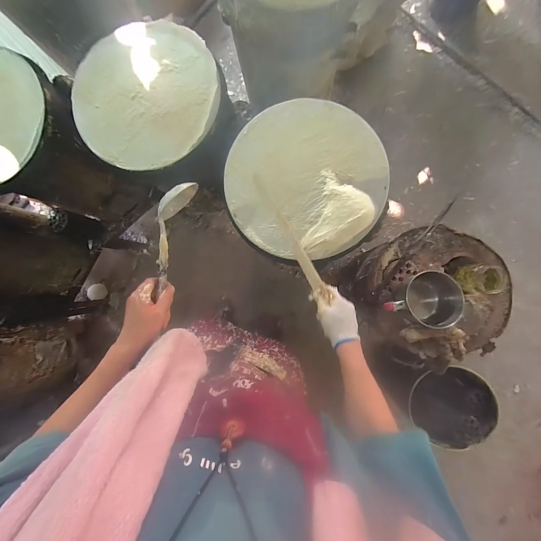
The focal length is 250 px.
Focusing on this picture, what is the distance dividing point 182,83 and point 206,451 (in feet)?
2.581

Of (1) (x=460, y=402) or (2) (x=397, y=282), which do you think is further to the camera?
(1) (x=460, y=402)

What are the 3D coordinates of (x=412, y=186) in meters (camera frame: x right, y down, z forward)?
(0.762, -0.448, 1.316)

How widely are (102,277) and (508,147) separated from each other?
93.64 inches

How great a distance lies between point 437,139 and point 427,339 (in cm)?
122.5

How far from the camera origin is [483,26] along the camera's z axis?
135.4 centimetres

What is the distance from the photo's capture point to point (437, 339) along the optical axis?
2.061ft

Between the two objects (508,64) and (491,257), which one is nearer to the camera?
(491,257)

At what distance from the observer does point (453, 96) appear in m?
1.303

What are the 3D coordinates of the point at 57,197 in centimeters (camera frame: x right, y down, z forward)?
(-70.8, -24.2, 81.7)

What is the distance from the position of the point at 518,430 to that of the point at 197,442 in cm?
180.7

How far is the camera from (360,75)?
1343 mm

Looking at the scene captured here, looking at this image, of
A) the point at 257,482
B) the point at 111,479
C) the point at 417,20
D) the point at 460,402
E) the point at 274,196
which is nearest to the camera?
the point at 111,479

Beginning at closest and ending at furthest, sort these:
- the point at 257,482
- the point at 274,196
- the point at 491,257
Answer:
the point at 257,482 → the point at 274,196 → the point at 491,257

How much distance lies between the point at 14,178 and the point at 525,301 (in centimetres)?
215.4

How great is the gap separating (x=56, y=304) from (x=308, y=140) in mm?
1301

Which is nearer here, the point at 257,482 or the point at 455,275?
the point at 257,482

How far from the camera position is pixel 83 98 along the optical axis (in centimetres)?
62.4

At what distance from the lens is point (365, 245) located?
1.322 meters

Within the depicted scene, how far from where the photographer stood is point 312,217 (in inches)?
22.97

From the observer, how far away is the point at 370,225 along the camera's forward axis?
1.881ft

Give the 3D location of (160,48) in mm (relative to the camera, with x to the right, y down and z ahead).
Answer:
(-286, -579, 640)

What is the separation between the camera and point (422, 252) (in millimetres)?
701
